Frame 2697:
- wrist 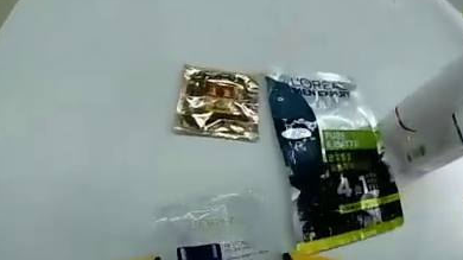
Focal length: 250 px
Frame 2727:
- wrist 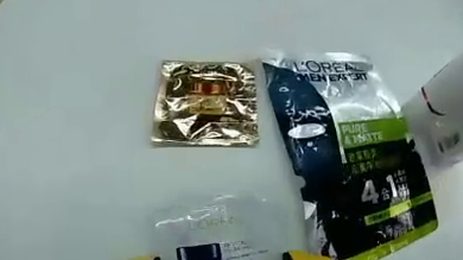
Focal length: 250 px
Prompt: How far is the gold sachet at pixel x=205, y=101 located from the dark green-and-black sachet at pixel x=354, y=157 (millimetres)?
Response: 103 millimeters

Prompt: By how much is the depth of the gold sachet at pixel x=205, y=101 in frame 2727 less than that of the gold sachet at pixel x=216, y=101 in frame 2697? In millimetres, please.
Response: 38 millimeters

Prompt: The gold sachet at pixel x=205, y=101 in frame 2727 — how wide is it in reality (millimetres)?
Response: 65 millimeters

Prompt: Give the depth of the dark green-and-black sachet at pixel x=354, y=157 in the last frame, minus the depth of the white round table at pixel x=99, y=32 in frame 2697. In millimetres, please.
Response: -60 millimeters

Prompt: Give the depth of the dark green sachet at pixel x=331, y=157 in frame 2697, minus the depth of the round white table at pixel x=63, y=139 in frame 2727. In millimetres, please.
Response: 48 millimeters

